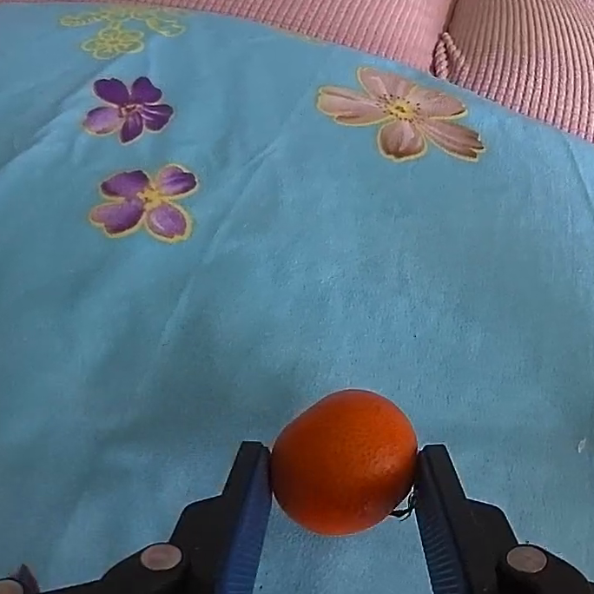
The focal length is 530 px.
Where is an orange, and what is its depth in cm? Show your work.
Location: (344, 458)
Endpoints: (282, 505), (409, 421)
Size in pixels = sqrt((409 - 282)^2 + (505 - 421)^2) = 152 px
Real size: about 3.4 cm
Distance from the camera = focal length * real size / size in pixels = 530 * 3.4 / 152 = 11.9 cm
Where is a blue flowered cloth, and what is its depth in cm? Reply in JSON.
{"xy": [98, 243], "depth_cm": 17.7}
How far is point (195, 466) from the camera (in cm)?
14.4
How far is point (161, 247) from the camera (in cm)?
18.2
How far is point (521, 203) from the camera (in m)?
0.243
